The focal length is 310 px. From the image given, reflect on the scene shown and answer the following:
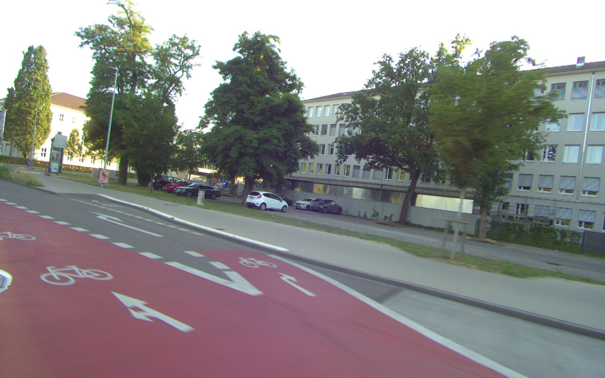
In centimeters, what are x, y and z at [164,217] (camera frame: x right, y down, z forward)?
(-566, 79, 1261)

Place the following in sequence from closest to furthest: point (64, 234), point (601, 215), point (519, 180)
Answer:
point (64, 234) < point (601, 215) < point (519, 180)

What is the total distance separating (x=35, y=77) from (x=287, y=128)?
2403 inches

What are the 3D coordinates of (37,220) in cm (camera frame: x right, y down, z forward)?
(-688, 58, 803)

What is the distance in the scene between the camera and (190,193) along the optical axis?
29.7 m

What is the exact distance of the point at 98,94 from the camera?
31.8 meters

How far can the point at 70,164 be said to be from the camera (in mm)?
72749

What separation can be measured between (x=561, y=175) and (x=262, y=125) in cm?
3145

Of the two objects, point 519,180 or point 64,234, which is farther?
point 519,180

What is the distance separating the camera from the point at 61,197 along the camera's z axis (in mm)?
15454

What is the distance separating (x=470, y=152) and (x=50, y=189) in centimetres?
2109

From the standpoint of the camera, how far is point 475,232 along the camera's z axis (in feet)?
95.4

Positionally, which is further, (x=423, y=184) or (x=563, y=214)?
(x=423, y=184)

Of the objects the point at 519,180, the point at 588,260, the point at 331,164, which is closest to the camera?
the point at 588,260

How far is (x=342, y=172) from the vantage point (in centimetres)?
4989

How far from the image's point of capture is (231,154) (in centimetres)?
2411

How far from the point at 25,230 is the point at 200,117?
43352 millimetres

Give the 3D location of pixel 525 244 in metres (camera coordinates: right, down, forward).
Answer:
(19.13, 3.88, 26.82)

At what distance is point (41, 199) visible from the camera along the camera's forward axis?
12.7m

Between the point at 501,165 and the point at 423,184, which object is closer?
the point at 501,165

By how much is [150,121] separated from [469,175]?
2410cm

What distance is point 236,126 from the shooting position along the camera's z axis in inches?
1059

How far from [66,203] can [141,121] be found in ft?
45.5
